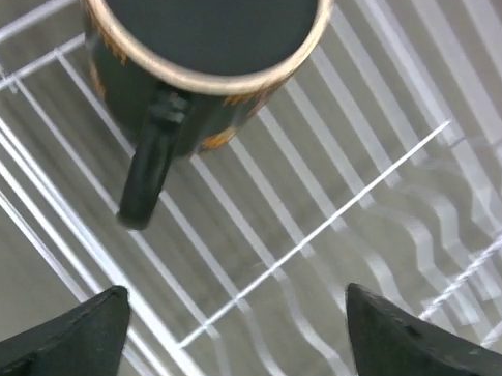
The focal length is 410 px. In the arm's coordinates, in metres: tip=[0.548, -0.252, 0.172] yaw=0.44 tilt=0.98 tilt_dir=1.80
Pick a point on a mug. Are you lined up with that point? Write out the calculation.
Mug: pixel (184, 65)
Going straight down, the gripper lands at: (180, 286)
Gap right in the picture ≈ -0.021 m
Gap up in the picture ≈ 0.083 m
Picture right, in the arm's axes = (cos(yaw), sin(yaw)) = (cos(0.44), sin(0.44)) = (0.905, 0.426)
Picture up, in the arm's axes = (-sin(yaw), cos(yaw)) = (-0.426, 0.905)
Move = gap right × picture right + gap up × picture up = -0.021 × (0.905, 0.426) + 0.083 × (-0.426, 0.905) = (-0.054, 0.066) m
Target = tip + move = (0.548, -0.252) + (-0.054, 0.066) = (0.494, -0.186) m
Length of the move = √((-0.054)² + 0.066²) = 0.085 m
Lined up (within 0.02 m)? 0.085 ≥ 0.02, so no
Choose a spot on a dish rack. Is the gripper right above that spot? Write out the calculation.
Dish rack: pixel (380, 180)
Going straight down, the gripper lands at: (180, 286)
Gap right in the picture ≈ 0.158 m
Gap up in the picture ≈ 0.082 m
Picture right, in the arm's axes = (cos(yaw), sin(yaw)) = (cos(0.44), sin(0.44)) = (0.905, 0.426)
Picture up, in the arm's axes = (-sin(yaw), cos(yaw)) = (-0.426, 0.905)
Move = gap right × picture right + gap up × picture up = 0.158 × (0.905, 0.426) + 0.082 × (-0.426, 0.905) = (0.108, 0.142) m
Target = tip + move = (0.548, -0.252) + (0.108, 0.142) = (0.656, -0.110) m
Length of the move = √(0.108² + 0.142²) = 0.178 m
Lined up (within 0.02 m)? 0.178 ≥ 0.02, so no
